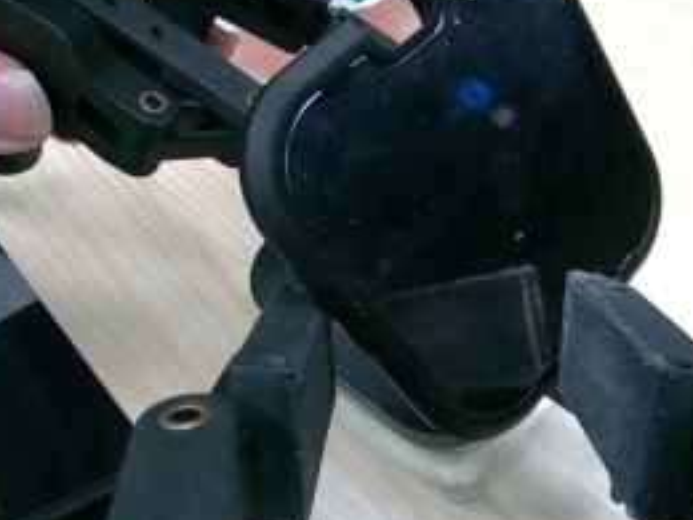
Is the distance from the camera to the glossy lid at (x=465, y=161) greater than the distance to point (x=3, y=305)? (yes/no) Answer: No
Is the distance from the camera to point (x=297, y=513) greater than the distance to point (x=659, y=36)? (yes/no) Answer: No
Is the distance from the camera to point (x=641, y=244) greater than the distance to point (x=81, y=217)? (yes/no) Answer: No
Let me check the distance from point (x=641, y=244) to the glossy lid at (x=465, y=161). Answer: 5.0 cm
Measure how far point (x=297, y=513) and point (x=659, y=36) are from each other. Answer: 30.1 cm
Estimate depth: point (x=99, y=6). Answer: 12.5 cm
How far is point (x=417, y=113) from me, looking through this camera? Answer: 12.6 cm
